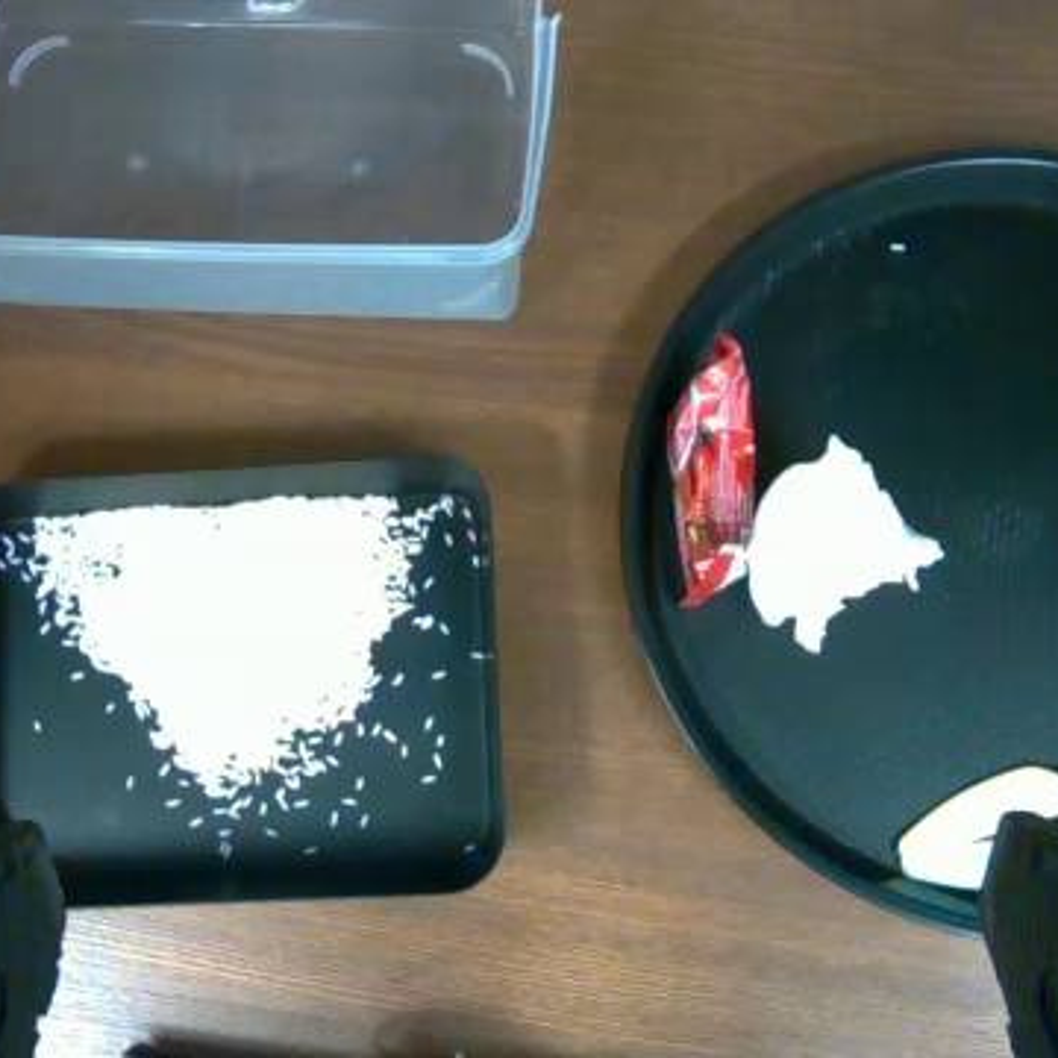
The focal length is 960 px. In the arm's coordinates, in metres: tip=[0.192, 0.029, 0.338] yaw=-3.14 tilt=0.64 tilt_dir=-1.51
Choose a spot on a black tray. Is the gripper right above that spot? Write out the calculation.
Black tray: pixel (7, 745)
Going straight down, the gripper lands at: (561, 745)
Gap right in the image ≈ -0.258 m
Gap up in the image ≈ -0.004 m
Image right, in the arm's axes = (cos(yaw), sin(yaw)) = (cos(-3.14), sin(-3.14)) = (-1.000, -0.002)
Image up, in the arm's axes = (-sin(yaw), cos(yaw)) = (0.002, -1.000)
Move = gap right · image right + gap up · image up = -0.258 · (-1.000, -0.002) + (-0.004) · (0.002, -1.000) = (0.258, 0.005) m
Target = tip + move = (0.192, 0.029) + (0.258, 0.005) = (0.450, 0.034) m
Distance to move = √(0.258² + 0.005²) = 0.258 m
Lined up (within 0.02 m)? 0.258 ≥ 0.02, so no
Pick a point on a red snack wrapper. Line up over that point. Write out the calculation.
Red snack wrapper: pixel (712, 421)
Going straight down, the gripper lands at: (561, 745)
Gap right in the image ≈ 0.067 m
Gap up in the image ≈ 0.141 m
Image right, in the arm's axes = (cos(yaw), sin(yaw)) = (cos(-3.14), sin(-3.14)) = (-1.000, -0.002)
Image up, in the arm's axes = (-sin(yaw), cos(yaw)) = (0.002, -1.000)
Move = gap right · image right + gap up · image up = 0.067 · (-1.000, -0.002) + 0.141 · (0.002, -1.000) = (-0.067, -0.141) m
Target = tip + move = (0.192, 0.029) + (-0.067, -0.141) = (0.125, -0.112) m
Distance to move = √((-0.067)² + (-0.141)²) = 0.156 m
Already lined up (within 0.02 m)? 0.156 ≥ 0.02, so no
